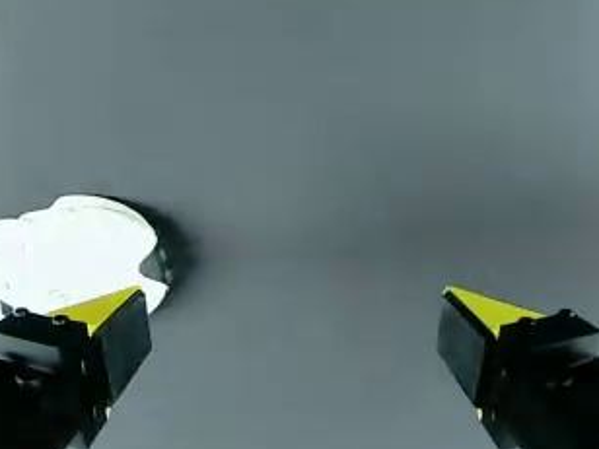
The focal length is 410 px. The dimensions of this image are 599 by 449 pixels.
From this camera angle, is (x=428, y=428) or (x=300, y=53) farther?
(x=428, y=428)

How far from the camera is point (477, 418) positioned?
0.311 m

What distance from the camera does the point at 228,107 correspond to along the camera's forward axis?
281 millimetres

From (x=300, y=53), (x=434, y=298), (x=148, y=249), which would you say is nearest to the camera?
(x=148, y=249)

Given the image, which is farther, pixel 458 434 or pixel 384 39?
pixel 458 434

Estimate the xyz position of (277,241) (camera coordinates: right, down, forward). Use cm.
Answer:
(-1.6, 1.3, 29.3)

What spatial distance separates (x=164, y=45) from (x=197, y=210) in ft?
0.420

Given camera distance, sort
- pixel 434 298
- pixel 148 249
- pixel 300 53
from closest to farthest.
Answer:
pixel 148 249 < pixel 300 53 < pixel 434 298

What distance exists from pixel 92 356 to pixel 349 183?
22.9cm

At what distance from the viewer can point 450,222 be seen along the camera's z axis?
286mm

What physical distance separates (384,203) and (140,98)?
0.197m

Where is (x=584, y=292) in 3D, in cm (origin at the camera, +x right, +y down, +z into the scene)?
(24.4, 7.2, 29.1)

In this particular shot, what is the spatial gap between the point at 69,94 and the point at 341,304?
10.71 inches

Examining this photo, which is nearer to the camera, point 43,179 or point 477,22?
point 477,22

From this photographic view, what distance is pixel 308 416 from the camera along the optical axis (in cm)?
31.5

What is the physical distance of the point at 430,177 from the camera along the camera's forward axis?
0.926ft

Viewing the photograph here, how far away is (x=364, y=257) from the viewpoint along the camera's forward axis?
11.51 inches

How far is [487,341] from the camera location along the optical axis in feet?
0.280

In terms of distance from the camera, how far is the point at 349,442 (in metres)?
0.317

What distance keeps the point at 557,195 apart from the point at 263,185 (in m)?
0.231

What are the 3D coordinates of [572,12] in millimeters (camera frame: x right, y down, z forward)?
(237, -167, 256)

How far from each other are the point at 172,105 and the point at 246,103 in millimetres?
56

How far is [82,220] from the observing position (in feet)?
0.818
